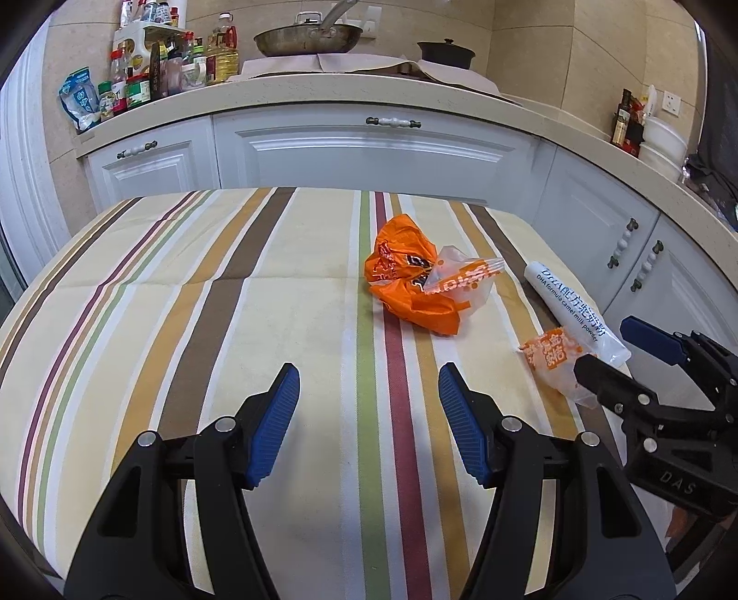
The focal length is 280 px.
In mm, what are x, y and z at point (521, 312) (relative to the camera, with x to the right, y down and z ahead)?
(135, 13, 229)

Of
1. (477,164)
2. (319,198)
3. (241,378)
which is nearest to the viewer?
(241,378)

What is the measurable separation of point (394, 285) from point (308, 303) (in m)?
0.070

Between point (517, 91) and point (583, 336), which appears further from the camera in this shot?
point (517, 91)

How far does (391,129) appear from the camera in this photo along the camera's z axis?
21.32 inches

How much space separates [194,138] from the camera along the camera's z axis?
0.454 meters

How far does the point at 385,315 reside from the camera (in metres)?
0.214

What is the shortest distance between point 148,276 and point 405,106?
561mm

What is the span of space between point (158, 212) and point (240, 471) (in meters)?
0.431

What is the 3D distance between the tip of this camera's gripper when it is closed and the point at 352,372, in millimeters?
49

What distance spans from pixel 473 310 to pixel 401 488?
0.120 metres

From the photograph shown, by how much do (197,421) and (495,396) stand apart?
18.9 centimetres

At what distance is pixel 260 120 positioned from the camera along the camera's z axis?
1.560 feet

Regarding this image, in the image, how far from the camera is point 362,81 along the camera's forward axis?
1.457ft

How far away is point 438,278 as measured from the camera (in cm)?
17.6

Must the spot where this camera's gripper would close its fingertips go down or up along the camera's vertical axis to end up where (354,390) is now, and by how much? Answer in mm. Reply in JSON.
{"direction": "down", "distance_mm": 21}

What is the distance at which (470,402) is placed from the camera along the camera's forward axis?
89 mm

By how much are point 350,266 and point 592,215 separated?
57.9 centimetres

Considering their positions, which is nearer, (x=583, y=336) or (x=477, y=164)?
(x=583, y=336)

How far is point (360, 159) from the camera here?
57.6 centimetres

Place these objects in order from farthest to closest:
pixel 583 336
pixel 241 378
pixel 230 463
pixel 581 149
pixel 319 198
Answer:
pixel 581 149 > pixel 319 198 > pixel 583 336 > pixel 241 378 > pixel 230 463

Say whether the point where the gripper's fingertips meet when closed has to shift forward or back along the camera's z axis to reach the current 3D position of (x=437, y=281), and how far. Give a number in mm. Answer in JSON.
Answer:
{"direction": "forward", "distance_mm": 45}

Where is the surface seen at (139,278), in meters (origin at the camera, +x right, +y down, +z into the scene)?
(-0.238, -0.020, 0.223)

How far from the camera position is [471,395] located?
9.3 cm

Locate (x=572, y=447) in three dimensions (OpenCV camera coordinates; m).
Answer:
(0.063, 0.047, 0.064)

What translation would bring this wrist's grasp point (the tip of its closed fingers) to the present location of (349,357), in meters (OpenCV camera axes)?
(-0.013, 0.004, 0.054)
